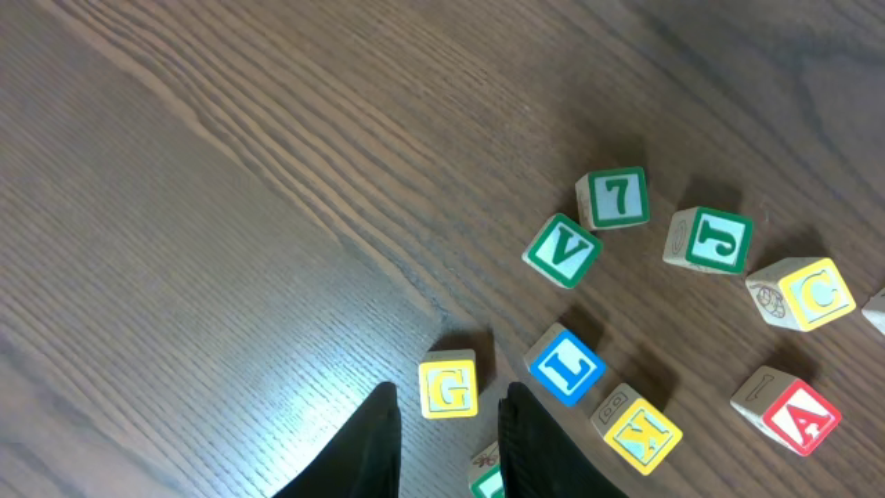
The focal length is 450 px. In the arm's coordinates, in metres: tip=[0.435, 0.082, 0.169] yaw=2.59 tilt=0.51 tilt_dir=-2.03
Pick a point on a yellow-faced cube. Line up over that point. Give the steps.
Yellow-faced cube: at (447, 371)
Going straight down, the gripper lands at: (457, 321)
Error right in the image ~ -0.005 m
Error up in the image ~ -0.024 m
Image right, in the arm's axes = (cos(yaw), sin(yaw)) = (cos(2.59), sin(2.59)) = (-0.852, 0.524)
Image up, in the arm's axes = (-sin(yaw), cos(yaw)) = (-0.524, -0.852)
Move = error right * image right + error up * image up = -0.005 * (-0.852, 0.524) + (-0.024) * (-0.524, -0.852) = (0.017, 0.018) m
Goal = tip + move = (0.435, 0.082) + (0.017, 0.018) = (0.452, 0.100) m
Distance to move = sqrt(0.017**2 + 0.018**2) = 0.025 m
Lined up before moving (within 0.02 m)? 0.025 >= 0.02, so no
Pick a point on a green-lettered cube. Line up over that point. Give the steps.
Green-lettered cube: at (560, 255)
Going straight down, the gripper lands at: (457, 321)
Error right in the image ~ 0.054 m
Error up in the image ~ 0.039 m
Image right, in the arm's axes = (cos(yaw), sin(yaw)) = (cos(2.59), sin(2.59)) = (-0.852, 0.524)
Image up, in the arm's axes = (-sin(yaw), cos(yaw)) = (-0.524, -0.852)
Move = error right * image right + error up * image up = 0.054 * (-0.852, 0.524) + 0.039 * (-0.524, -0.852) = (-0.066, -0.005) m
Goal = tip + move = (0.435, 0.082) + (-0.066, -0.005) = (0.369, 0.077) m
Distance to move = sqrt((-0.066)**2 + (-0.005)**2) = 0.066 m
Lined up before moving (within 0.02 m)? 0.066 >= 0.02, so no
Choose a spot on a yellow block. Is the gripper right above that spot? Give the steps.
Yellow block: at (643, 436)
Going straight down, the gripper lands at: (457, 321)
Error right in the image ~ 0.098 m
Error up in the image ~ -0.055 m
Image right, in the arm's axes = (cos(yaw), sin(yaw)) = (cos(2.59), sin(2.59)) = (-0.852, 0.524)
Image up, in the arm's axes = (-sin(yaw), cos(yaw)) = (-0.524, -0.852)
Move = error right * image right + error up * image up = 0.098 * (-0.852, 0.524) + (-0.055) * (-0.524, -0.852) = (-0.055, 0.098) m
Goal = tip + move = (0.435, 0.082) + (-0.055, 0.098) = (0.380, 0.180) m
Distance to move = sqrt((-0.055)**2 + 0.098**2) = 0.112 m
Lined up (within 0.02 m)? 0.112 >= 0.02, so no
